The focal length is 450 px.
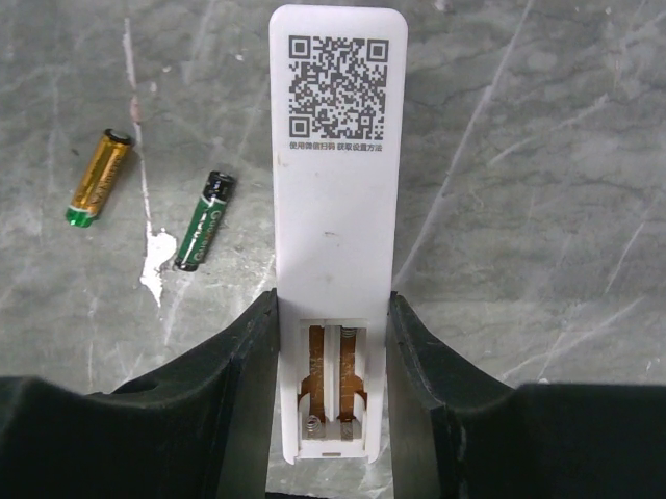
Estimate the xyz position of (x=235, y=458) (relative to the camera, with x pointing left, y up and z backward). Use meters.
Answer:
(0.018, -0.039, -0.084)

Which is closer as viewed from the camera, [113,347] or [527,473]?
[527,473]

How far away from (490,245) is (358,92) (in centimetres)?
9.1

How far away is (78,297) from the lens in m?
0.210

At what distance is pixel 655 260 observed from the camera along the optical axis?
16.9 centimetres

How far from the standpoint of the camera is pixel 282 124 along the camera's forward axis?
0.120 meters

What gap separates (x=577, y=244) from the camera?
6.75 inches

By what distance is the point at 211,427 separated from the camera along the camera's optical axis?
0.071 metres

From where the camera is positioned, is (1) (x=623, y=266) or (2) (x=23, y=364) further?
(2) (x=23, y=364)

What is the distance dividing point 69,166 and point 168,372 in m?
0.145

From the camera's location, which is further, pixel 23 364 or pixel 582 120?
pixel 23 364

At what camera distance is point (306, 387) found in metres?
0.155

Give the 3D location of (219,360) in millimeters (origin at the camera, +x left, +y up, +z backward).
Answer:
(22, -22, -90)

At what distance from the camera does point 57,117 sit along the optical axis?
186mm

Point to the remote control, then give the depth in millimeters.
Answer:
(335, 209), 128 millimeters

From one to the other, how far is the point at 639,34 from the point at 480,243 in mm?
89

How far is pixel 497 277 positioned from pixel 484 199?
33 mm

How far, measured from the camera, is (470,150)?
16.6cm
